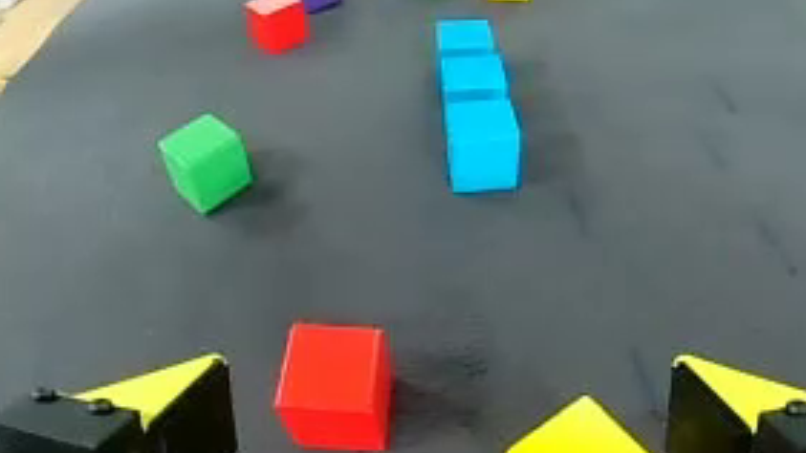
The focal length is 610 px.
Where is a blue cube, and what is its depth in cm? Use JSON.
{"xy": [483, 124], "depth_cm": 26.5}
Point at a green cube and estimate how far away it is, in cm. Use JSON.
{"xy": [207, 161], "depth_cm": 25.2}
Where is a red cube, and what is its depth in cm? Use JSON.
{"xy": [334, 368], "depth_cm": 17.0}
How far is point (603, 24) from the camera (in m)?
0.405
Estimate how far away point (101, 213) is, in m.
0.262
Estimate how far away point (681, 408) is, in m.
0.103
